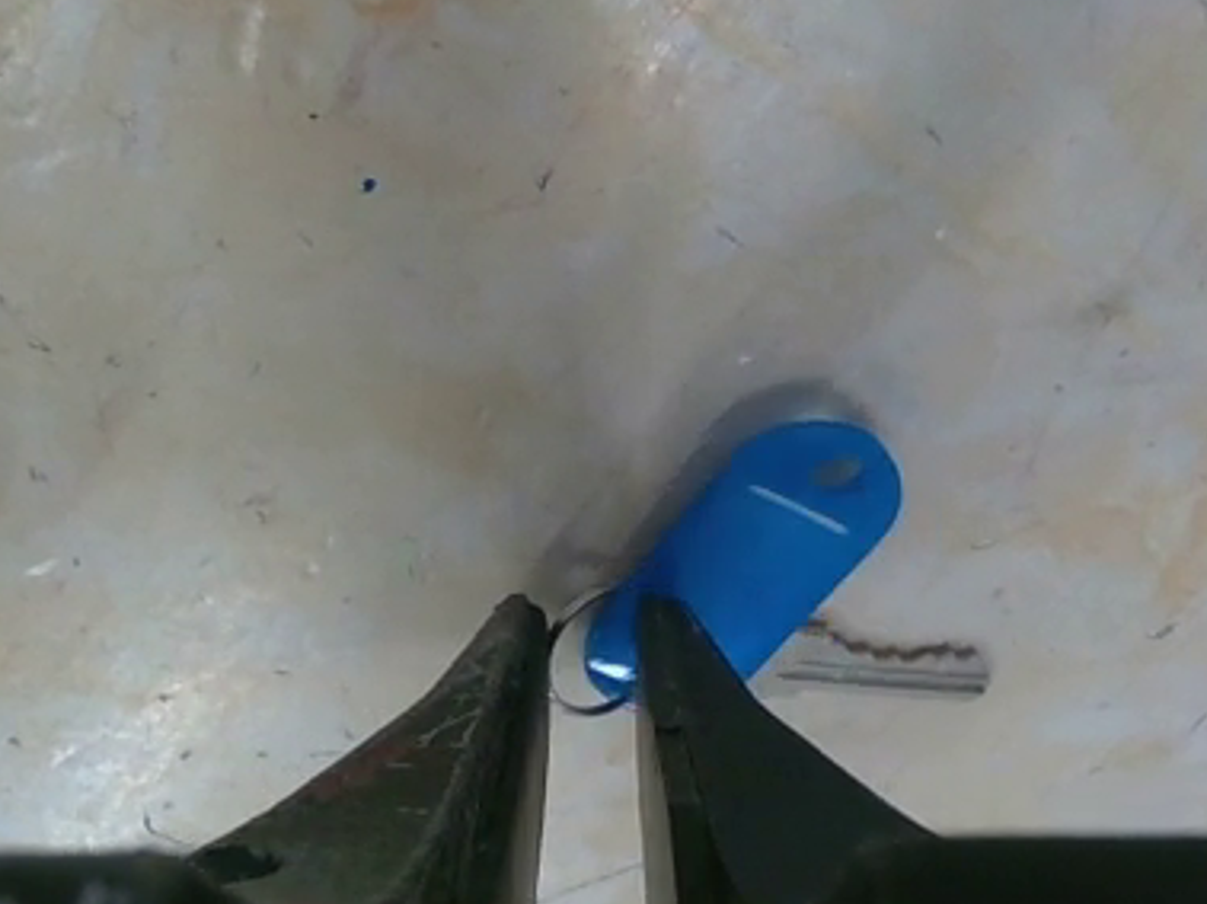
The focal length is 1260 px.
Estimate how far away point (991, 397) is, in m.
0.146
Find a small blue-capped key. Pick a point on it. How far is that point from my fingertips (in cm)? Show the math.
Where the fingertips would meet: pixel (597, 615), depth ≈ 14.9 cm
Small blue-capped key: pixel (803, 499), depth ≈ 14.0 cm
Ahead = object depth − fingertip depth = 14.0 − 14.9 = -0.9 cm
Right of the fingertips ≈ 2.3 cm
Down from the fingertips ≈ -1.4 cm
Distance = √(ahead² + right² + down²) = √((-0.9)² + 2.3² + (-1.4)²) = 2.8 cm
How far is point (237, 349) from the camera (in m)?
0.126
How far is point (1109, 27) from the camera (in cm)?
12.1
